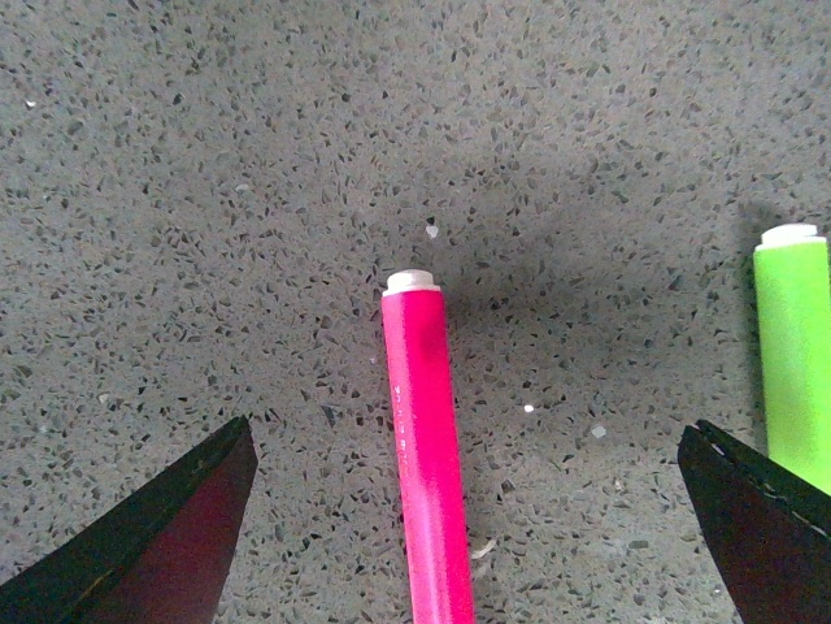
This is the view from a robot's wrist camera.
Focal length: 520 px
the pink pen at (413, 302) relative to the jaws, all three axes please
Answer in centimeters. A rough figure will do. Just the number. Use signs: + is right and up and forward.
Answer:
[-1, 1, 3]
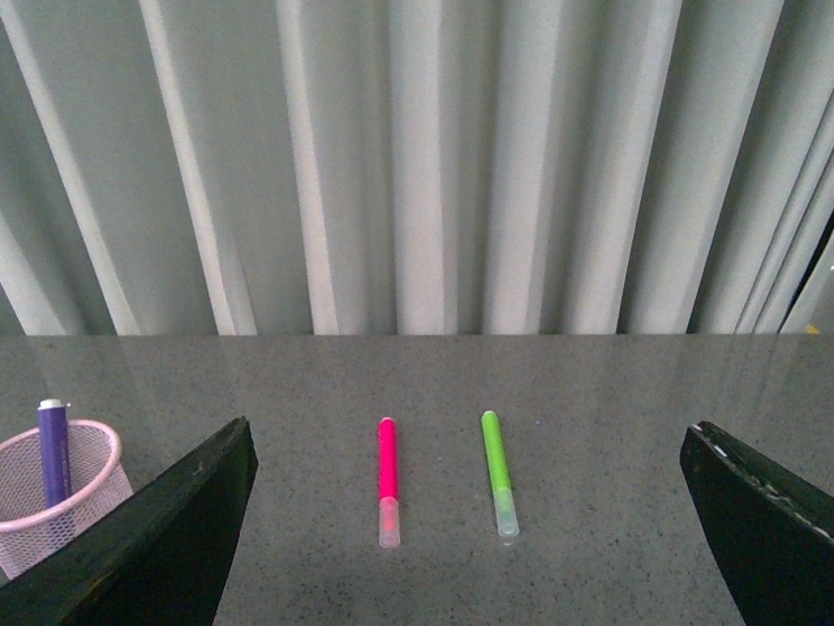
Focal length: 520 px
the pink pen at (388, 496) relative to the jaws, all three axes please
Answer in centimeters. A rough figure will do. Just the number. Count right and up and forward as positive.
Answer:
[-3, -26, 21]
